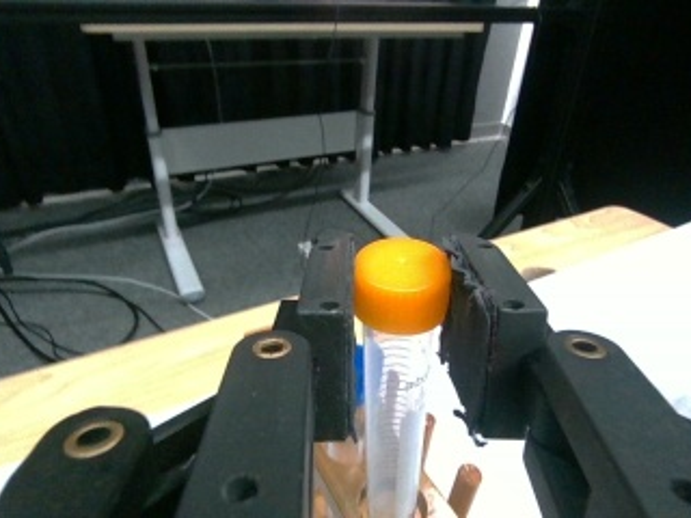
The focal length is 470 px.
1. From the camera, how far is the orange-capped tube near (394, 411) in millimetres?
Roughly 101 millimeters from the viewpoint.
2. Distance of pixel (603, 372) from the lens in millimetres?
I'd say 63 millimeters.
3. Depth check: which is nearer the camera, pixel (188, 20) or pixel (353, 119)?
Pixel (188, 20) is nearer.
4. i need the depth for pixel (55, 106)
Give it in millimetres.
Pixel (55, 106) sits about 1729 millimeters away.
